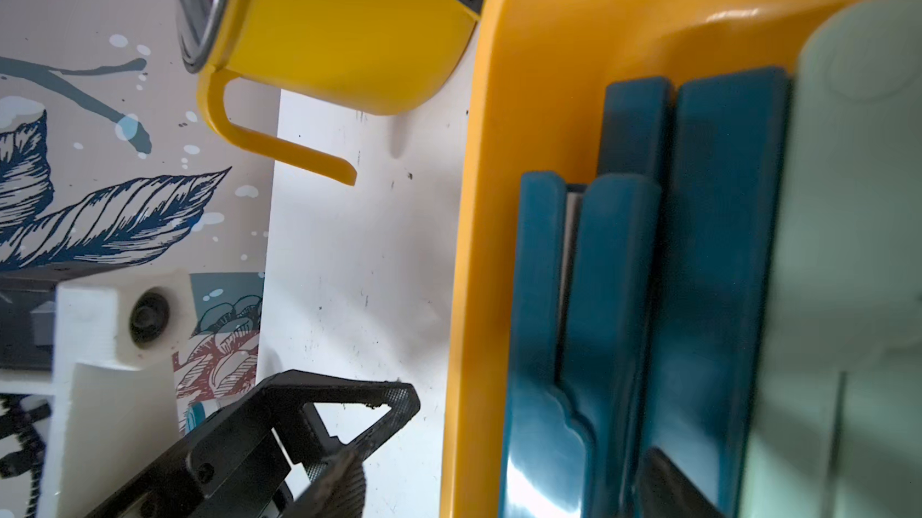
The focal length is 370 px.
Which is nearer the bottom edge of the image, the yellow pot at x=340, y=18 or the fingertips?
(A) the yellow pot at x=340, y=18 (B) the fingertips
B
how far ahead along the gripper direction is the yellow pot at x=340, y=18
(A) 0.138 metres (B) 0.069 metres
A
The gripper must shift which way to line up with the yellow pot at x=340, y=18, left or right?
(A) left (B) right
A
